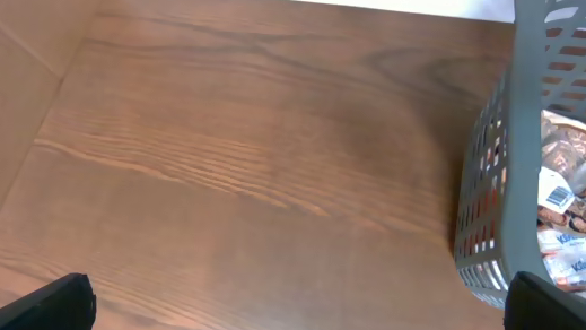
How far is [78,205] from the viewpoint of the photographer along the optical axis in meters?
0.55

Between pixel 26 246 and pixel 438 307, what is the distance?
0.59 metres

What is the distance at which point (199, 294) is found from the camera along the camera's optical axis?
0.49 m

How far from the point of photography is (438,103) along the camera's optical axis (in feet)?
1.78

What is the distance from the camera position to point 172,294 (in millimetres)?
489

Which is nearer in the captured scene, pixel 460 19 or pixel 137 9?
pixel 460 19

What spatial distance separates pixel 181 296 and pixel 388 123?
14.93 inches

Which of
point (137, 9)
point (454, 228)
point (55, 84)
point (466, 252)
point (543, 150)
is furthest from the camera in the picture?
point (137, 9)

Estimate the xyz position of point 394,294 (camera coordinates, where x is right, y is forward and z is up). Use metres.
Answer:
(0.126, 0.465, -0.162)

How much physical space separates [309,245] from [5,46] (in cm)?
53.7

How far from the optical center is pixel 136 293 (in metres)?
0.49

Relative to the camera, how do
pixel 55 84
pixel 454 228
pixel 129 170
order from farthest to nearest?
1. pixel 55 84
2. pixel 129 170
3. pixel 454 228

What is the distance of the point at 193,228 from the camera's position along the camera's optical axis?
1.696 feet

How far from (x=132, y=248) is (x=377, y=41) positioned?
48.9 centimetres

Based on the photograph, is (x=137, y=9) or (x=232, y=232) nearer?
(x=232, y=232)

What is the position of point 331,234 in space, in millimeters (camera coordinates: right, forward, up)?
(50, 497, -93)

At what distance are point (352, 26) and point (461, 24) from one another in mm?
165

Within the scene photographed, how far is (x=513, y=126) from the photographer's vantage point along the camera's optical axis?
9.19 inches

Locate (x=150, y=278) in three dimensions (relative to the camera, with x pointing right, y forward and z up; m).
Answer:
(-0.200, 0.499, -0.159)

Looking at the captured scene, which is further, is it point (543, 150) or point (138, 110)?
point (138, 110)

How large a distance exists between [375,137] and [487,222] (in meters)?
0.23

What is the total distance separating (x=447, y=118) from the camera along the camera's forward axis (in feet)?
1.76

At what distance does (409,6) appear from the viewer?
59.4cm
